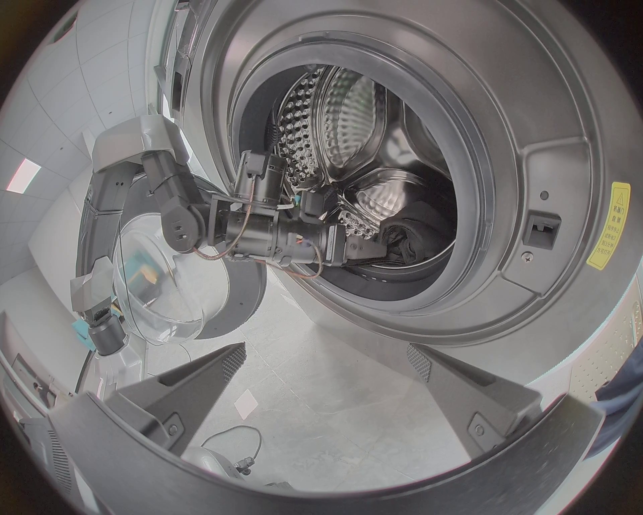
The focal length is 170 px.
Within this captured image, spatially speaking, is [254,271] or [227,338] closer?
[254,271]

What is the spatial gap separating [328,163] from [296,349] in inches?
25.16

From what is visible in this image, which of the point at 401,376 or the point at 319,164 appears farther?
the point at 319,164

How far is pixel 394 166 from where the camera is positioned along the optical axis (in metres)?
0.352

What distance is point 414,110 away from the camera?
6.7 centimetres

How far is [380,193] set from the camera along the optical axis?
435 mm

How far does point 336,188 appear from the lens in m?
0.519

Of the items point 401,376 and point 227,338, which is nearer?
point 401,376

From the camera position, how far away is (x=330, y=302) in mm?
353

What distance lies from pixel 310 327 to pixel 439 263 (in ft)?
1.821

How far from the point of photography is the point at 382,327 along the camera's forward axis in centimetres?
27.0

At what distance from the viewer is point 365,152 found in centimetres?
37.4

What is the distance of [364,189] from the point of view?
0.467 meters

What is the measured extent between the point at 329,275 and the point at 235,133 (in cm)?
26.3

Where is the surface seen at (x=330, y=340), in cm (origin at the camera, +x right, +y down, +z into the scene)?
(3.1, 28.7, 56.5)

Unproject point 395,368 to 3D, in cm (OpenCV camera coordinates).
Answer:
(19.3, 29.3, 39.1)
